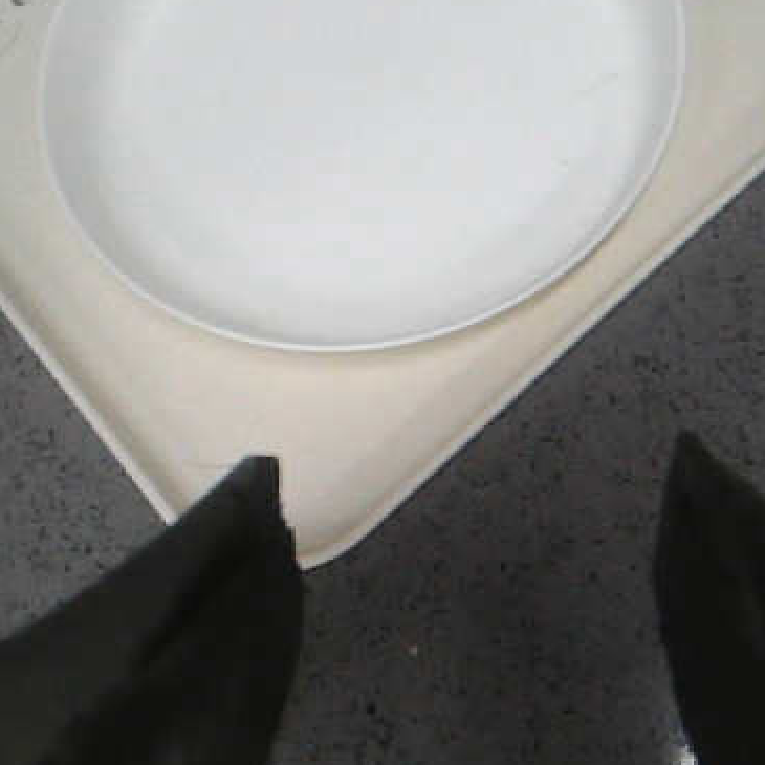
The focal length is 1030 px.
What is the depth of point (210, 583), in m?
0.088
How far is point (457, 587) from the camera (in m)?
0.257
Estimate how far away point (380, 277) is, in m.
0.288
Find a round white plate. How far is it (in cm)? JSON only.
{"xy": [361, 78], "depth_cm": 31.3}
